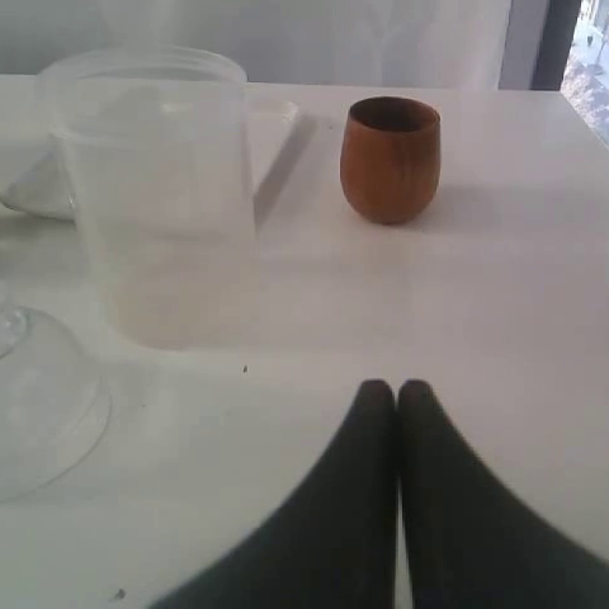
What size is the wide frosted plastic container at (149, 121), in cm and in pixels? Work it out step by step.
Actual span ≈ 16.5 cm
Opposite edges: (140, 48), (158, 346)
Span in the image = sqrt((158 - 140)^2 + (346 - 48)^2) = 299 px
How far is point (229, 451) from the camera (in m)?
0.303
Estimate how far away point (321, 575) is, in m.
0.059
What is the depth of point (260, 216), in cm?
48.1
